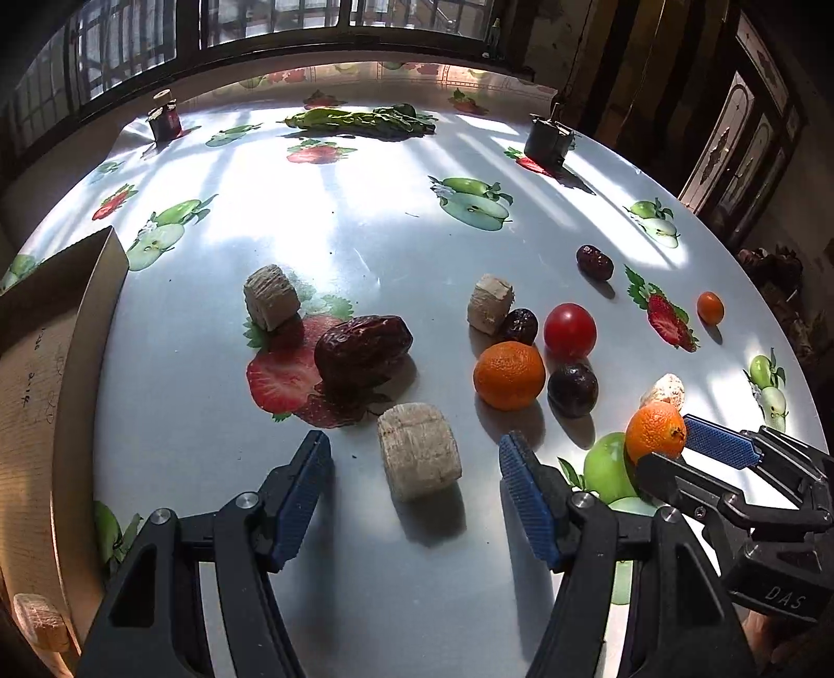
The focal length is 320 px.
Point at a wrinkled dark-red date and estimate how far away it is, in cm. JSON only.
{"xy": [357, 354], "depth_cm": 12.3}
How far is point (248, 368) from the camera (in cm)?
13.5
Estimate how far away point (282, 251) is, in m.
0.18
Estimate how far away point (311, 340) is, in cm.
14.8
